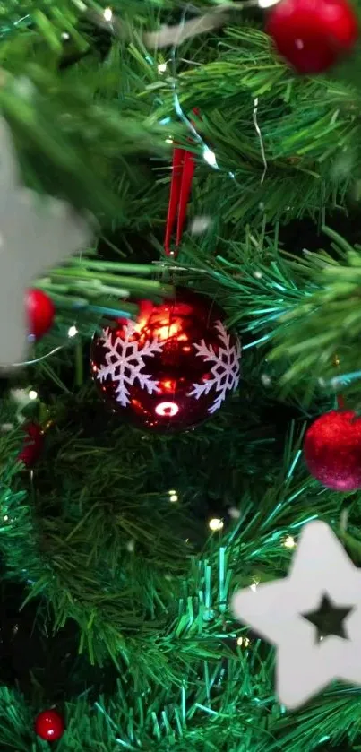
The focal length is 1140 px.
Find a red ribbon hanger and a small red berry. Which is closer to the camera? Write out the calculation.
Red ribbon hanger: at (178, 195), depth ~ 54.9 cm
Small red berry: at (38, 312), depth ~ 37.3 cm
Depths: 37.3 < 54.9
Answer: small red berry
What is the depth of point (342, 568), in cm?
45.6
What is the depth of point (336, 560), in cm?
45.6
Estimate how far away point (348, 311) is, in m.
0.385
